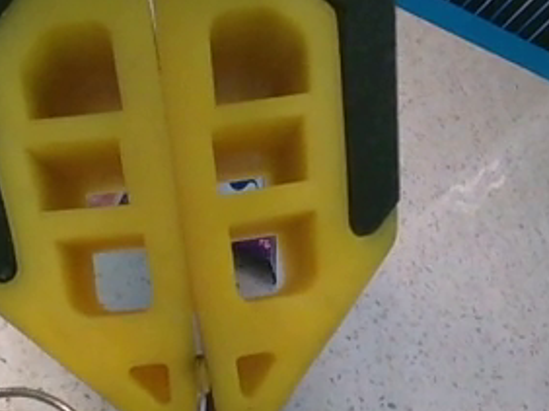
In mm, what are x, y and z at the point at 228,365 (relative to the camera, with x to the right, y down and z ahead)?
(-6, 19, 92)

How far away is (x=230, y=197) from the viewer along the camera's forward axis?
0.287 ft

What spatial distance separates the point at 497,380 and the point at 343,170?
0.407m

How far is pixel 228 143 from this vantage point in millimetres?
88

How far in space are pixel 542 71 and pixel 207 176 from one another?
0.790 m

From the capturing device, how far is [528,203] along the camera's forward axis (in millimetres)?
609

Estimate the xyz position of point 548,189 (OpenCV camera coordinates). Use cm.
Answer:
(21.8, -1.2, 64.0)

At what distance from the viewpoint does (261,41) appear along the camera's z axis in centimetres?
8.8

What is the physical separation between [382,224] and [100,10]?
0.040 meters

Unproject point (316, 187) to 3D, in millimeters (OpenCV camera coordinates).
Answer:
(5, -2, 89)

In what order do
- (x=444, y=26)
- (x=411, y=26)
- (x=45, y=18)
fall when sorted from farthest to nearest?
(x=444, y=26), (x=411, y=26), (x=45, y=18)

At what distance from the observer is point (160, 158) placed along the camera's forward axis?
85 millimetres

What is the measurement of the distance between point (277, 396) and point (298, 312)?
12 mm

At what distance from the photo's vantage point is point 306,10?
0.084m

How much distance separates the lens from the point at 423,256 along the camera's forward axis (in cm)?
49.4

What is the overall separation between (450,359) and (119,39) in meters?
0.399

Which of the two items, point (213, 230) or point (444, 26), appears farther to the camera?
point (444, 26)

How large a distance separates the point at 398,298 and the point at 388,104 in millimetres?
378

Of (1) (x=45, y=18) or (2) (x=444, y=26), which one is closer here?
(1) (x=45, y=18)

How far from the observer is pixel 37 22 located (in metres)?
0.080

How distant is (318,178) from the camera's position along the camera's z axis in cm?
8.9

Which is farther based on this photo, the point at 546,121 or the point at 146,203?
the point at 546,121

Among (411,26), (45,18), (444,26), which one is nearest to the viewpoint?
(45,18)
